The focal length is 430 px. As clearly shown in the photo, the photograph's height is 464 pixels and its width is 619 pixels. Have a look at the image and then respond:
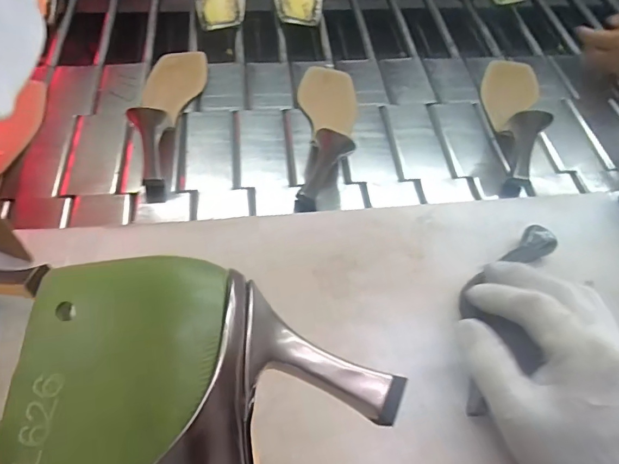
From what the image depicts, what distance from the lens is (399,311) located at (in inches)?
14.28

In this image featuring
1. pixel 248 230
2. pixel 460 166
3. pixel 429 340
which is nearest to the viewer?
pixel 429 340

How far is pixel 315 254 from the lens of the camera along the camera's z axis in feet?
1.24

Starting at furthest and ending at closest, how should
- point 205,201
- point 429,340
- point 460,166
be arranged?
point 460,166, point 205,201, point 429,340

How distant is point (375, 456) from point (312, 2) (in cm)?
60.8

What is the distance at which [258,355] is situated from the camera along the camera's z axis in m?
0.17

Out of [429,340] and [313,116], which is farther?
[313,116]

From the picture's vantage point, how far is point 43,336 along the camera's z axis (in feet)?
0.53

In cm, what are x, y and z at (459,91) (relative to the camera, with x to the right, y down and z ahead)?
(20.3, -19.2, 60.4)

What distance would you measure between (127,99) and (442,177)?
39.9cm

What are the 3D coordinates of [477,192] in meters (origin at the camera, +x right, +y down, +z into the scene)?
(0.193, -0.046, 0.513)

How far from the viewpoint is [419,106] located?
583mm

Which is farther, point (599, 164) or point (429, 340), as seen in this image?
point (599, 164)

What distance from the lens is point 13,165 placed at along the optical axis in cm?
46.5

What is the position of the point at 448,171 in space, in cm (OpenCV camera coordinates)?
(16.4, -7.1, 52.5)

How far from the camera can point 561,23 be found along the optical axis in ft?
2.39

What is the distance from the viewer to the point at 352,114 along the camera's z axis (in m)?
0.56

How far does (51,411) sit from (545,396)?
26.5 cm

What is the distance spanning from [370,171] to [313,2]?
30.9 centimetres

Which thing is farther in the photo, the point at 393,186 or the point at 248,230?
the point at 393,186

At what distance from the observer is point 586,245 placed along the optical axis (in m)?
0.41

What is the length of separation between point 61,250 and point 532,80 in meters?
0.62

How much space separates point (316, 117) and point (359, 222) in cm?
20.4
